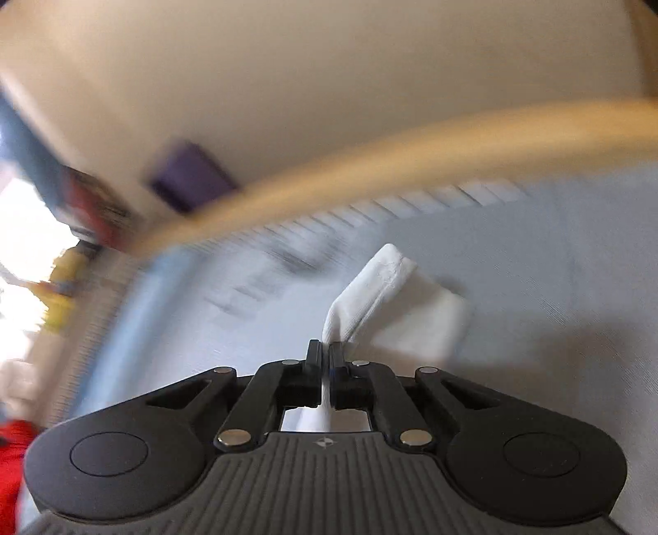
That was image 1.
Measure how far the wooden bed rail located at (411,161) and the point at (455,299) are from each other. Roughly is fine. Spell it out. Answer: seven inches
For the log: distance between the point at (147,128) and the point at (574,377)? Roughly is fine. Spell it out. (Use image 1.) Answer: fifty-one inches
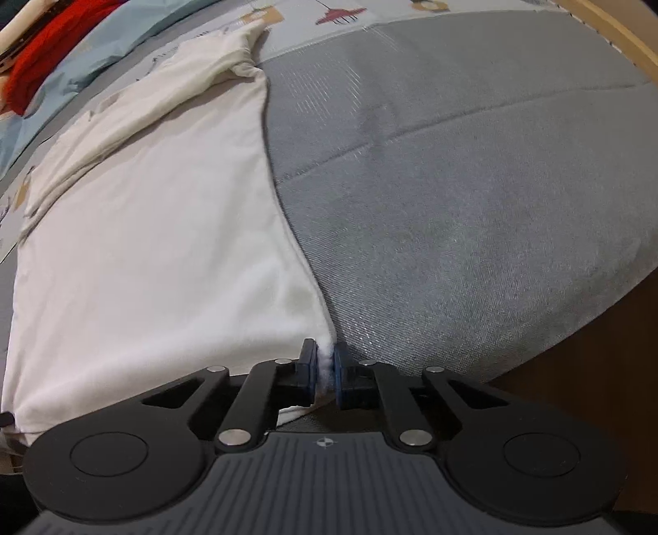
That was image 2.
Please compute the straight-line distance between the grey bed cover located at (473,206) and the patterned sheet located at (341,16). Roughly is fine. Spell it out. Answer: fourteen inches
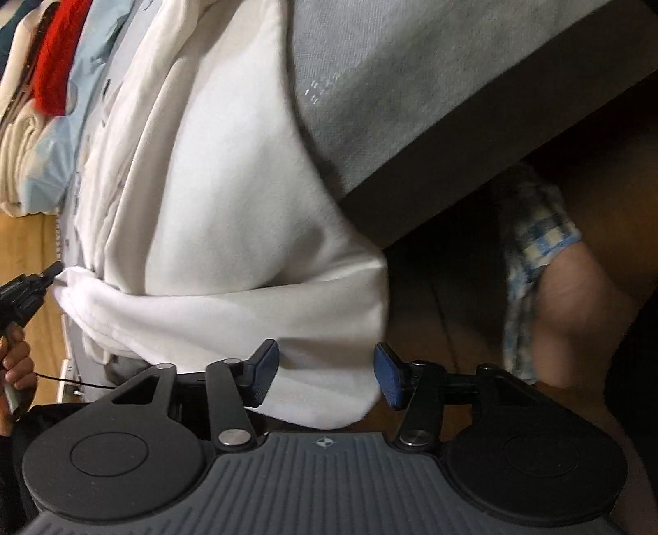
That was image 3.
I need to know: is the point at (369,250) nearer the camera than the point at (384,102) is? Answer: no
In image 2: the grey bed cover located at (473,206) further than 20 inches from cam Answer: no
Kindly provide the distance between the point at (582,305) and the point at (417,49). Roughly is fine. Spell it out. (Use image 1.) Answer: twenty-three inches
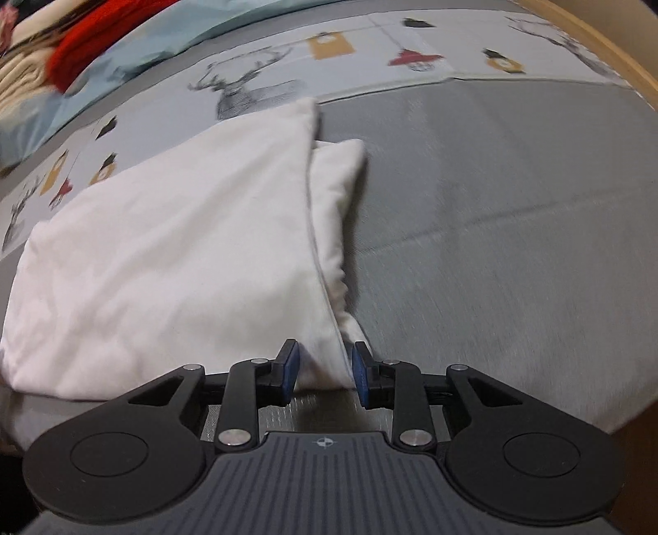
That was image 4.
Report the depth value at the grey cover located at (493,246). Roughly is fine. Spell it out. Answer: eight inches
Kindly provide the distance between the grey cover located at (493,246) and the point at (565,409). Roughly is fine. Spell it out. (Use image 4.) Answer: five inches
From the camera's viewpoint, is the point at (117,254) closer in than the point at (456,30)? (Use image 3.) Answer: no
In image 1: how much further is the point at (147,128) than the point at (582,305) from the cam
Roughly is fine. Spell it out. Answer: thirty-one inches
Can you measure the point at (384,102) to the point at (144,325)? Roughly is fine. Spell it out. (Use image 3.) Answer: eight inches
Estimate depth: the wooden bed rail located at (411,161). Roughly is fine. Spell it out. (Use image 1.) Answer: twelve inches
